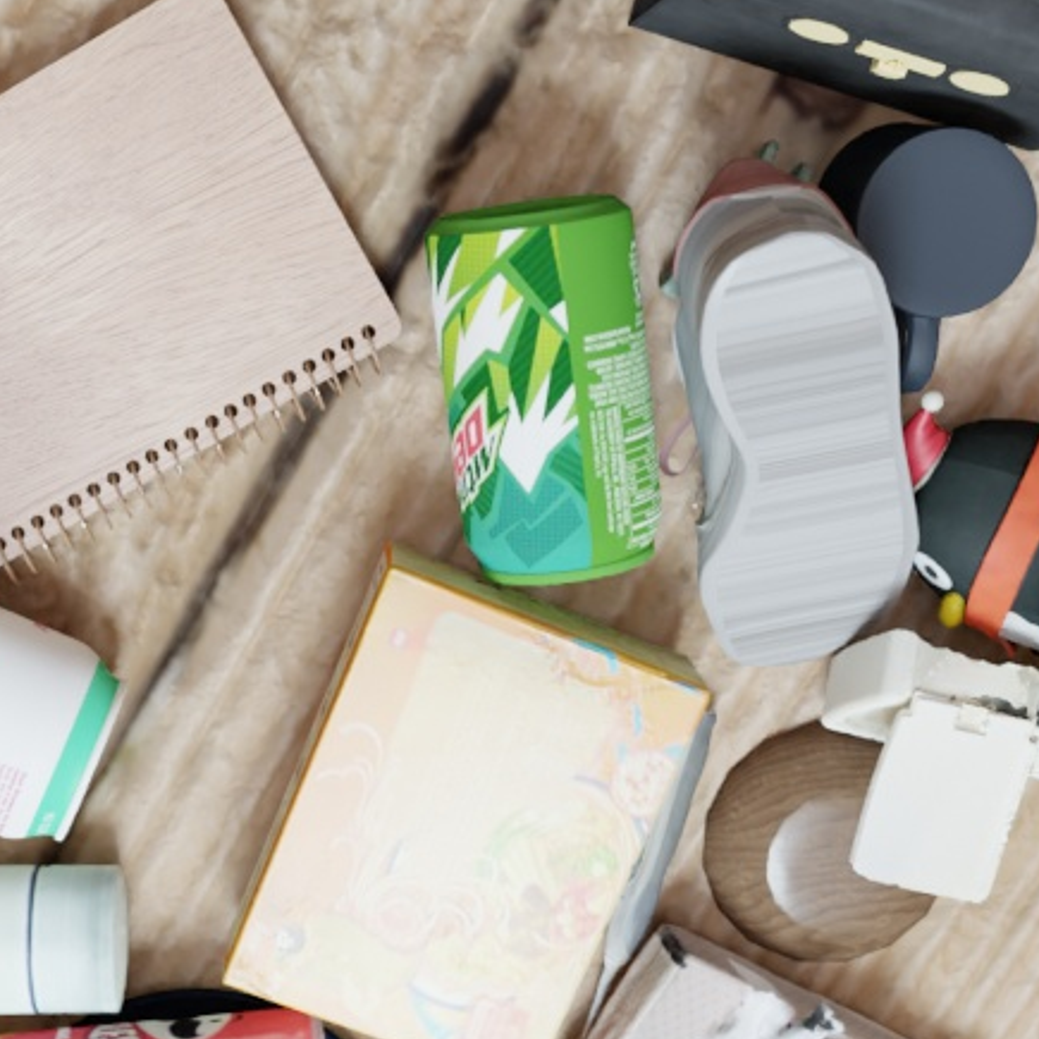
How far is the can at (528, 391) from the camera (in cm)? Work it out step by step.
Edge pixels: (523, 202), (569, 584)
True size ≈ 15.5 cm
Apparent size = √((569 - 523)² + (584 - 202)²) = 385 px
Focal length ≈ 2190 px
Distance = focal length · true size / apparent size = 2190 · 15.5 / 385 = 88.2 cm
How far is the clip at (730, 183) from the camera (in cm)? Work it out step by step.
Edge pixels: (657, 287), (801, 162)
True size ≈ 7.8 cm
Apparent size = √((801 - 657)² + (287 - 162)²) = 191 px
Distance = focal length · true size / apparent size = 2190 · 7.8 / 191 = 89.4 cm
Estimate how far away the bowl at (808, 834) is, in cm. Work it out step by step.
Edge pixels: (772, 735), (849, 961)
True size ≈ 10.8 cm
Apparent size = √((849 - 772)² + (961 - 735)²) = 239 px
Distance = focal length · true size / apparent size = 2190 · 10.8 / 239 = 99.0 cm
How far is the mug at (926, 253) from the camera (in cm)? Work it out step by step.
Edge pixels: (839, 152), (930, 381)
True size ≈ 9.9 cm
Apparent size = √((930 - 839)² + (381 - 152)²) = 246 px
Distance = focal length · true size / apparent size = 2190 · 9.9 / 246 = 88.1 cm
